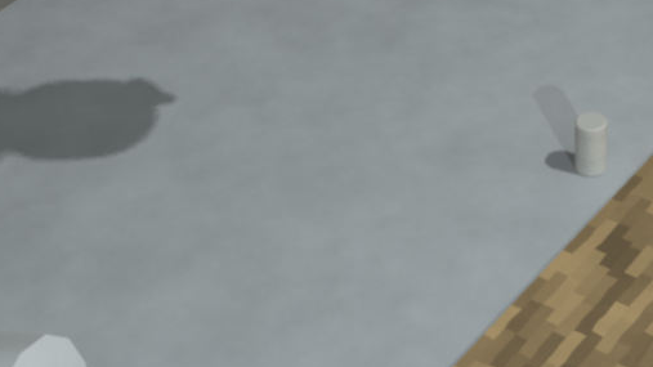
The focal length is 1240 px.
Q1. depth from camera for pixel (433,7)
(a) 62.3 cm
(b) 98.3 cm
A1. b

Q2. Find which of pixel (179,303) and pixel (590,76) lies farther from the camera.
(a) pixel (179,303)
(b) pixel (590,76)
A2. b

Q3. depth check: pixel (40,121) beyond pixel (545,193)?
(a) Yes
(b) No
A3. a

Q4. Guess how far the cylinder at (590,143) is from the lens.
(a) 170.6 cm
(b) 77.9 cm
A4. b

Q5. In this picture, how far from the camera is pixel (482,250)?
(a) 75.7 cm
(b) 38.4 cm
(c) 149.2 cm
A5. a

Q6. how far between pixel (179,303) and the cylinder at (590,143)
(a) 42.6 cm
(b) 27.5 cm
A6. b

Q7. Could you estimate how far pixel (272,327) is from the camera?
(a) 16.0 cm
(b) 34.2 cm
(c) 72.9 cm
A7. c

